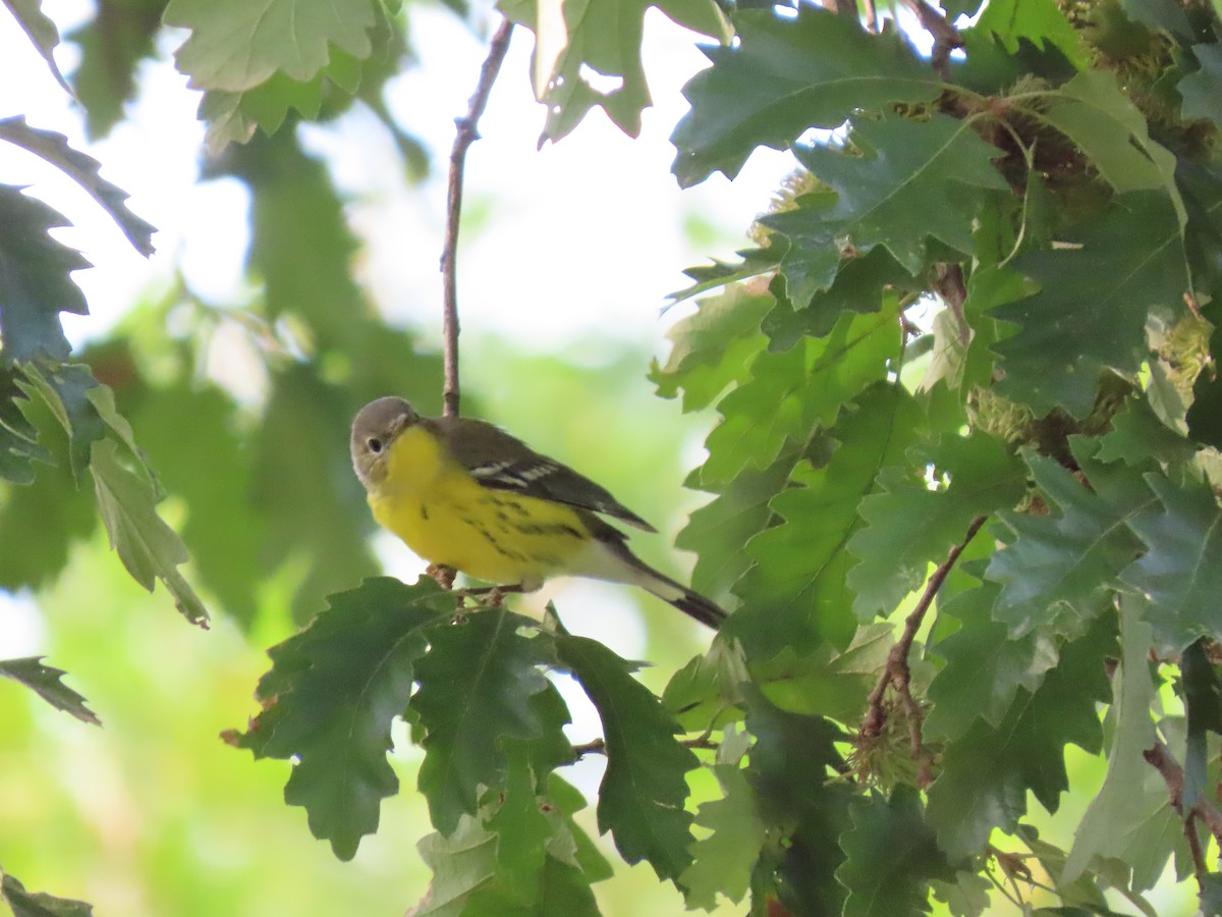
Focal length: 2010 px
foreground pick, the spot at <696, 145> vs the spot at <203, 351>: the spot at <696, 145>
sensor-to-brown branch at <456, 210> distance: 55 centimeters
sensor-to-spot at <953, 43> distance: 44 centimeters
